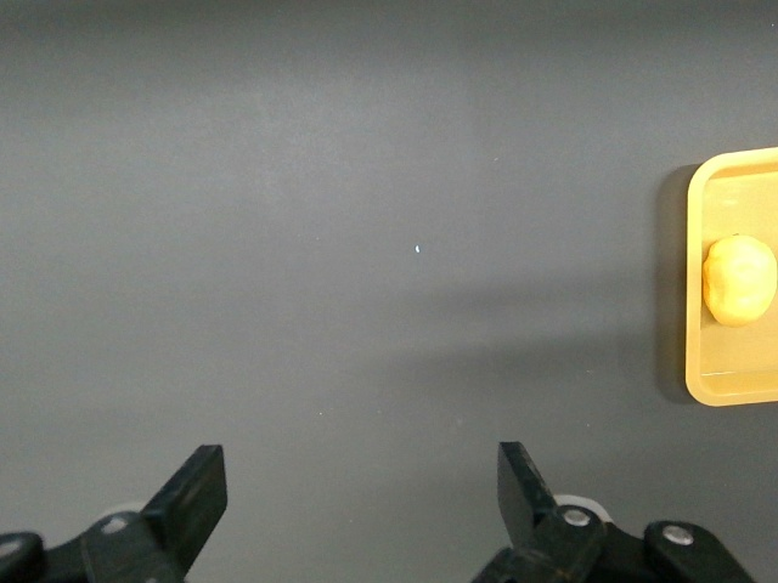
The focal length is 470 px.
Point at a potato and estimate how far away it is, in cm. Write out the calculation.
Pixel: (739, 281)
Opposite edges: (740, 235), (740, 326)
Span in the image = 326 - 235 = 91 px
Actual span ≈ 9.0 cm
Depth = focal length × actual span / span in the image = 470 × 9.0 / 91 = 46.5 cm
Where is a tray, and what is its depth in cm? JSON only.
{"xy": [729, 383], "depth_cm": 51.4}
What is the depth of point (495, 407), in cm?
54.2
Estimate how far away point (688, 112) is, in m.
0.472
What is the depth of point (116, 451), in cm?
56.5
